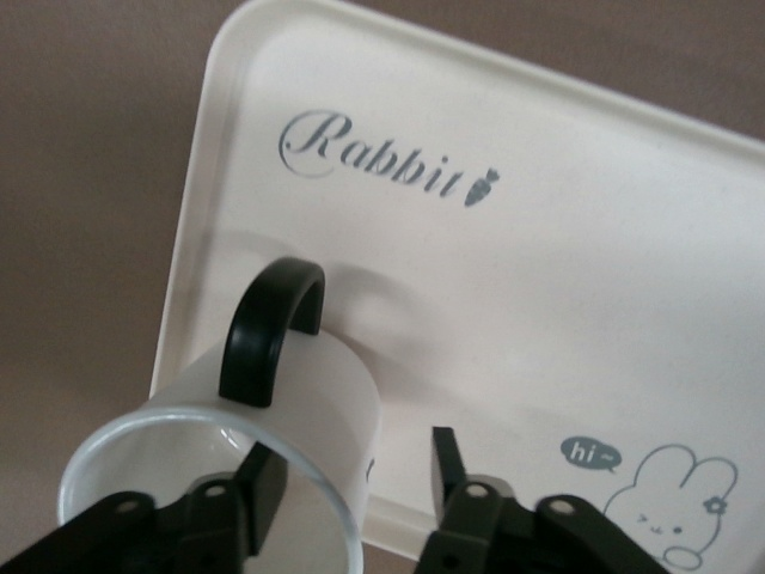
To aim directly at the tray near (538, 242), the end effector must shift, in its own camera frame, up.
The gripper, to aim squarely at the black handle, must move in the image up.
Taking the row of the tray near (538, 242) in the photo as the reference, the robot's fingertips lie below it.
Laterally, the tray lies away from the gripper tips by 71 millimeters to the right.
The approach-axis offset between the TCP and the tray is 27 millimeters.
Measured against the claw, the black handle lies left.
